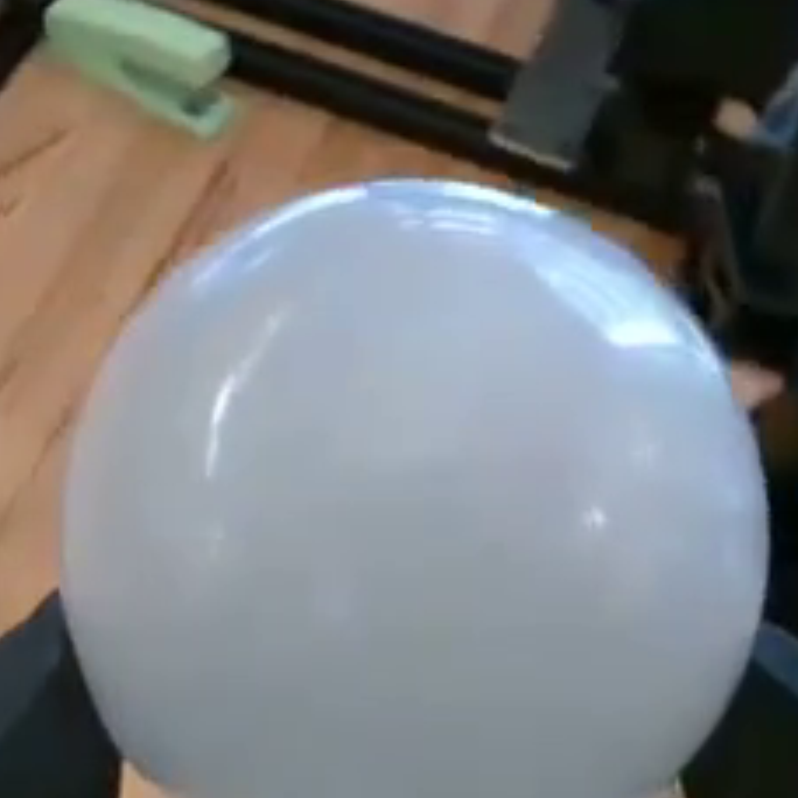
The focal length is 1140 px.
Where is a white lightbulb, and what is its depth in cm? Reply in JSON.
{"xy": [414, 516], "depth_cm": 7.6}
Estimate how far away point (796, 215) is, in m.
0.31
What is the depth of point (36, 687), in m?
0.08
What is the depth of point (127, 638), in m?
0.08
